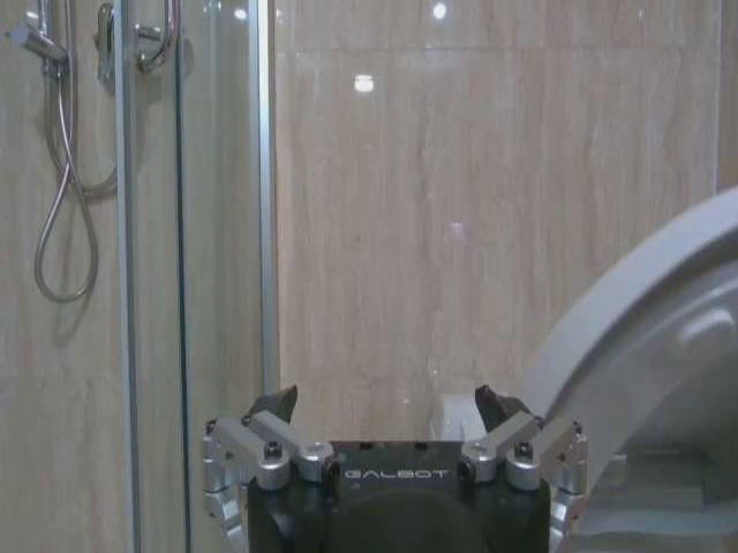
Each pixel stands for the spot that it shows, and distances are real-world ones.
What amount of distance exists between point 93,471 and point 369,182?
2.743ft

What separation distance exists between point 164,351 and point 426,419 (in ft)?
1.860

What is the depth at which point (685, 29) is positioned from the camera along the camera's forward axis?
868mm

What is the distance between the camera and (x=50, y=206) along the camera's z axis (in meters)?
0.910

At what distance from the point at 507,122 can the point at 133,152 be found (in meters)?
0.768

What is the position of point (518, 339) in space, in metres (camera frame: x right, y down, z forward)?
(0.347, 0.101, 0.868)

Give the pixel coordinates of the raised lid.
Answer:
(646, 334)

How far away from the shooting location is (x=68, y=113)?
0.890 m

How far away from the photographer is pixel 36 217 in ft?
2.996

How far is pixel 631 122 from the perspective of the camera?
34.21 inches

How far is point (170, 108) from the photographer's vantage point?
512 mm

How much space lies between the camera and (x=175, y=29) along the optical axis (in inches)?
20.28

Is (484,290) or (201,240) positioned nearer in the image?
(201,240)

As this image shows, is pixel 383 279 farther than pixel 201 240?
Yes

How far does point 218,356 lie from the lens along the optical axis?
0.684m

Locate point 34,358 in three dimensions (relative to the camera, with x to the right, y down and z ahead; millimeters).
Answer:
(-806, 140, 904)

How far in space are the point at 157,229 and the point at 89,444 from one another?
66.1 centimetres
